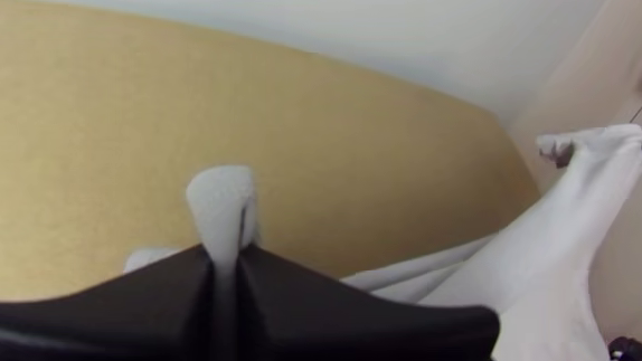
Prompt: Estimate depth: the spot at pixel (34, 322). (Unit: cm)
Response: About 3.3 cm.

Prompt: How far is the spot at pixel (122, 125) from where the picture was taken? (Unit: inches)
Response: The camera is 13.9 in from the spot at pixel (122, 125).

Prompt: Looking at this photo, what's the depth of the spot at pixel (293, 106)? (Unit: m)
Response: Estimated at 0.518 m.

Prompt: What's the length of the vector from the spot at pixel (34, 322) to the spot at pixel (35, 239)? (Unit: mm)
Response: Somewhere around 281 mm.

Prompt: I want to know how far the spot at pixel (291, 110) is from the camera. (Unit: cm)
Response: It's about 50.9 cm away.

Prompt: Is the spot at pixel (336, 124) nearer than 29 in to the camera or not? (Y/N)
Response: Y

